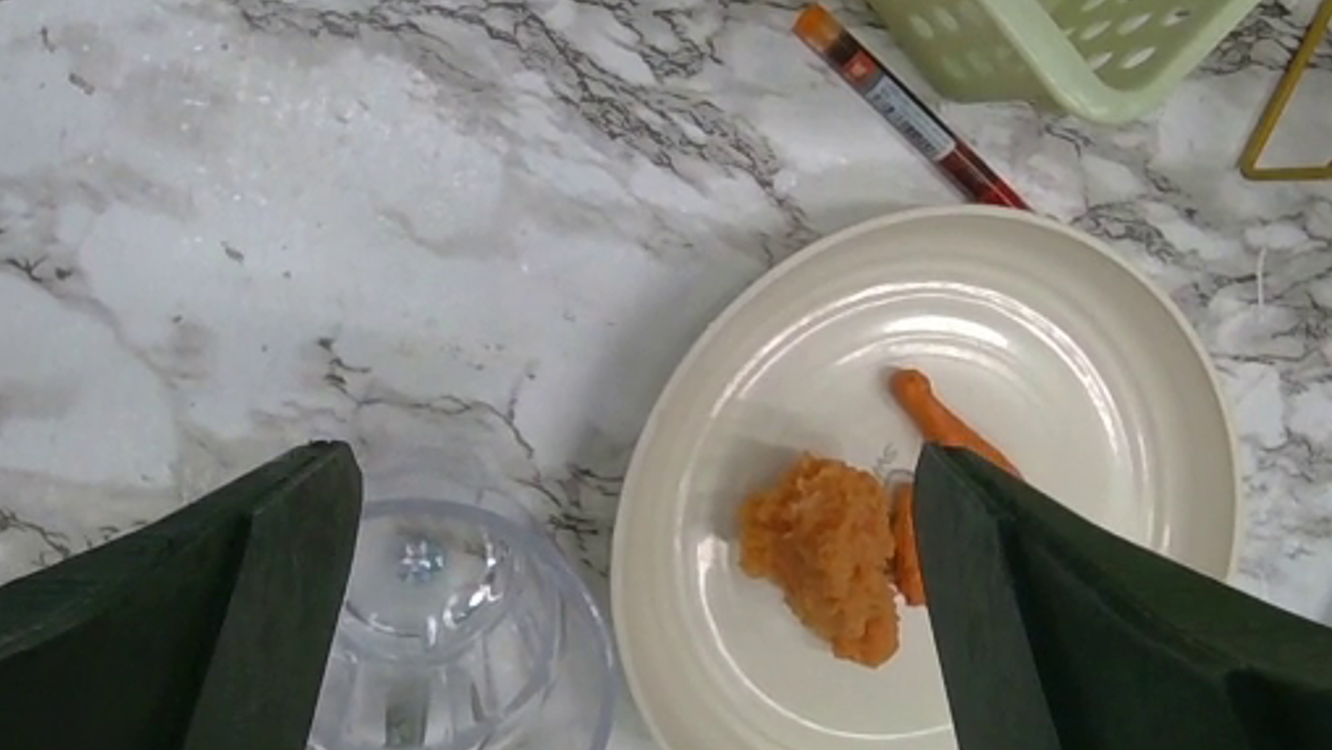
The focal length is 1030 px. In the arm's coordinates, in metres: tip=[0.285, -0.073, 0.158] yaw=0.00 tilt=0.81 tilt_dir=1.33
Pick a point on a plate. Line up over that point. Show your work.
Plate: at (1071, 363)
Going straight down, the gripper lands at: (530, 356)
Offset right in the image ≈ 0.173 m
Offset up in the image ≈ -0.007 m
Image right, in the arm's axes = (cos(yaw), sin(yaw)) = (cos(0.00), sin(0.00)) = (1.000, 0.000)
Image up, in the arm's axes = (-sin(yaw), cos(yaw)) = (0.000, 1.000)
Move = offset right × image right + offset up × image up = 0.173 × (1.000, 0.000) + (-0.007) × (0.000, 1.000) = (0.173, -0.007) m
Goal = tip + move = (0.285, -0.073) + (0.173, -0.007) = (0.458, -0.080) m
Distance to move = √(0.173² + (-0.007)²) = 0.173 m
Lined up before moving (within 0.02 m)? 0.173 ≥ 0.02, so no
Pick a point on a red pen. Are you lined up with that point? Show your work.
Red pen: at (819, 30)
Going straight down, the gripper lands at: (530, 356)
Offset right in the image ≈ 0.082 m
Offset up in the image ≈ 0.091 m
Image right, in the arm's axes = (cos(yaw), sin(yaw)) = (cos(0.00), sin(0.00)) = (1.000, 0.000)
Image up, in the arm's axes = (-sin(yaw), cos(yaw)) = (0.000, 1.000)
Move = offset right × image right + offset up × image up = 0.082 × (1.000, 0.000) + 0.091 × (0.000, 1.000) = (0.082, 0.091) m
Goal = tip + move = (0.285, -0.073) + (0.082, 0.091) = (0.367, 0.018) m
Distance to move = √(0.082² + 0.091²) = 0.122 m
Lined up (within 0.02 m)? 0.122 ≥ 0.02, so no
